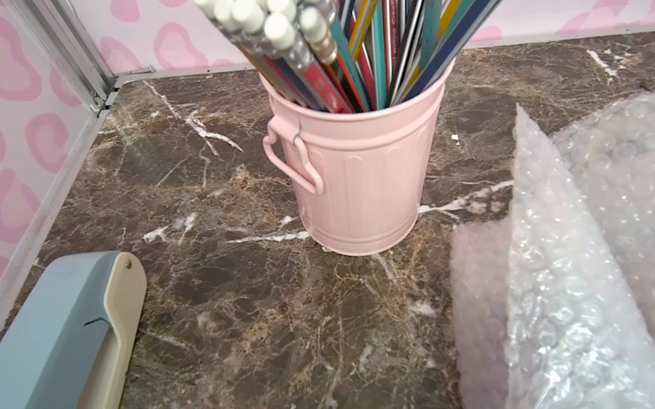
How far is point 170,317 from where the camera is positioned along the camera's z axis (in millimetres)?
227

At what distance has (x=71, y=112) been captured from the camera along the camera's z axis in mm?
405

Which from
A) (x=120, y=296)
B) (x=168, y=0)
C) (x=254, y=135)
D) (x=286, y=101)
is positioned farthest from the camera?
(x=168, y=0)

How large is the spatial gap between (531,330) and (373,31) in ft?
0.52

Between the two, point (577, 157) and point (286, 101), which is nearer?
point (286, 101)

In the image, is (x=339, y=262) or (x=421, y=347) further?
(x=339, y=262)

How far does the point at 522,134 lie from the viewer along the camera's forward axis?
6.67 inches

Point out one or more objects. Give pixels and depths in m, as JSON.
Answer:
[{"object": "stapler", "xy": [46, 382], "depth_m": 0.157}]

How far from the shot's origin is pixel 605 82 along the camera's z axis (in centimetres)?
31.4

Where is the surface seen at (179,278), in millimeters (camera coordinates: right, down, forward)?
(-106, 50, 243)

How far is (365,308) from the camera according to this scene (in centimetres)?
21.7

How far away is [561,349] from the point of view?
0.13 metres

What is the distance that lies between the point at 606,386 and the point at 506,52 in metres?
0.32

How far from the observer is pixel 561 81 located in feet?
1.05

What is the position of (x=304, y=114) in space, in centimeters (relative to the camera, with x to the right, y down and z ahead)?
(-1.0, -3.6, 15.5)

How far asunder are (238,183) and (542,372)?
0.778ft

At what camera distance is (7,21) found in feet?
1.12
